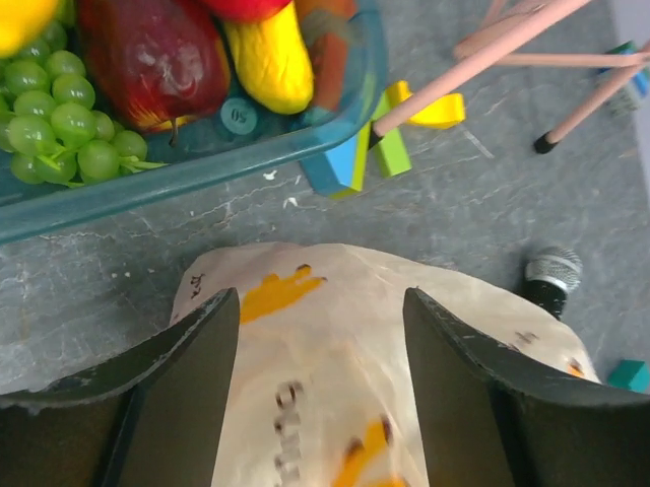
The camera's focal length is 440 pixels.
- Note to self: check how much farther the dark red apple @ column 154, row 56 is from the camera than the bag @ column 337, row 345. Give it in centimeters. Format: JSON
- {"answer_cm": 4.7}
- For this image, determine the depth of the spot at pixel column 2, row 228. Give it in centimeters. Format: JSON
- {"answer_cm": 16.3}
- Is the spot at pixel column 2, row 163 farther from the camera than the spot at pixel column 335, row 178? Format: JSON
- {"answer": false}
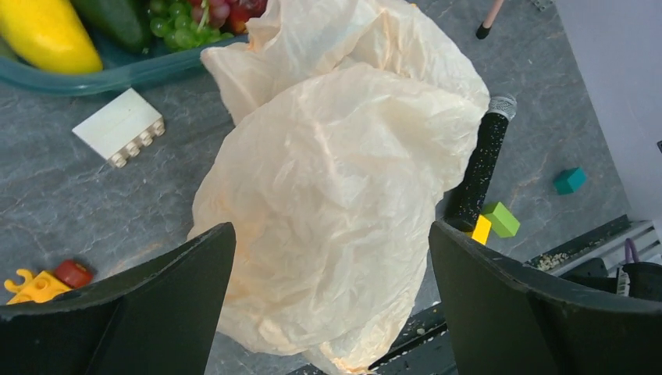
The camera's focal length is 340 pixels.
- For this image, determine the depth of the bag @ column 332, row 258. Give it in centimeters. Format: JSON
- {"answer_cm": 19.8}
- Is the spot at pixel column 375, row 306 farther from the camera than the spot at pixel column 7, row 118? Format: JSON
- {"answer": false}
